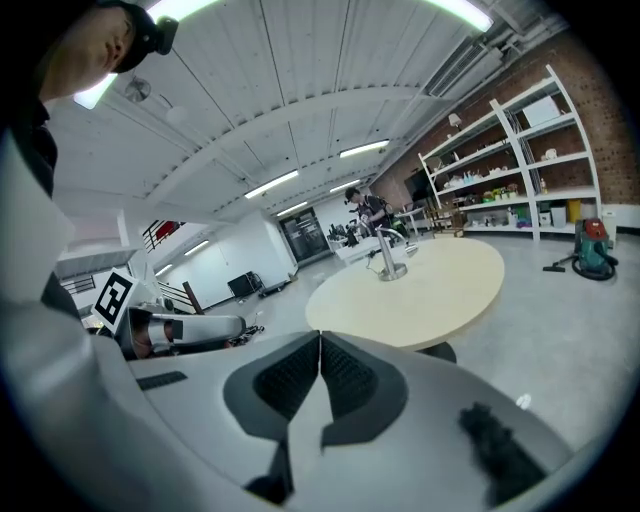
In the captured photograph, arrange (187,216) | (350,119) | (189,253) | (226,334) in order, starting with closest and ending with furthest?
(226,334), (350,119), (187,216), (189,253)

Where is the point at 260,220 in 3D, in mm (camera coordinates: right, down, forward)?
(-2025, -1206, 4598)

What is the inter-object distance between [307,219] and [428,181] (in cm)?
391.0

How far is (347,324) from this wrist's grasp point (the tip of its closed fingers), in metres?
0.443

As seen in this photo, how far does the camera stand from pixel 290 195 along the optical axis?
197.81 inches

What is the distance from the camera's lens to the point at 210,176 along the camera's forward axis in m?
2.173

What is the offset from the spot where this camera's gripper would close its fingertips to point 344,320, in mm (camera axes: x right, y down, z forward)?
(87, 181, 427)

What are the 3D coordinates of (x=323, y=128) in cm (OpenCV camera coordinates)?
(0.8, -238.8, 228.3)

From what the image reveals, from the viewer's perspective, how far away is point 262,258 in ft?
15.428

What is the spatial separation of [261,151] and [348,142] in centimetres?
209.6

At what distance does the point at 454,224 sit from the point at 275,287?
16.904ft

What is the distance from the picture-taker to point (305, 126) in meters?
2.064

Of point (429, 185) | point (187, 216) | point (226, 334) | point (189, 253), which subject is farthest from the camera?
point (189, 253)

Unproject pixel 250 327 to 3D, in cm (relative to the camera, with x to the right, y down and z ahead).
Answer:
(-133.9, 129.0, 248.3)

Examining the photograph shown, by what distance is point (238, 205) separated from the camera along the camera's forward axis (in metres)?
3.707

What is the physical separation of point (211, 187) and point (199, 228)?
1.788 m

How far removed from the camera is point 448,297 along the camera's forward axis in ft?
1.250

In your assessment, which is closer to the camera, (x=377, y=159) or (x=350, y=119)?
(x=350, y=119)

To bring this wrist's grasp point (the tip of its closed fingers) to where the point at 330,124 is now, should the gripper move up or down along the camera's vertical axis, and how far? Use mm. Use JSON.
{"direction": "up", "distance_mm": 2485}

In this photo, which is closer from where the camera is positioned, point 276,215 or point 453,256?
point 453,256

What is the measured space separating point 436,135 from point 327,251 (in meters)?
4.735

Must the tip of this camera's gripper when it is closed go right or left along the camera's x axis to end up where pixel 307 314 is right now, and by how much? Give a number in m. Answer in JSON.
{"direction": "left", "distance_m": 0.067}

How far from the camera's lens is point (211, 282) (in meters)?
4.519

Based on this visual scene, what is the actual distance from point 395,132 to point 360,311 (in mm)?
4769

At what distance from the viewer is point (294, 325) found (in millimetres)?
2233

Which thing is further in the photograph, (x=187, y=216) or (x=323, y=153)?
(x=323, y=153)

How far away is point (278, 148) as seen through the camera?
7.843 feet
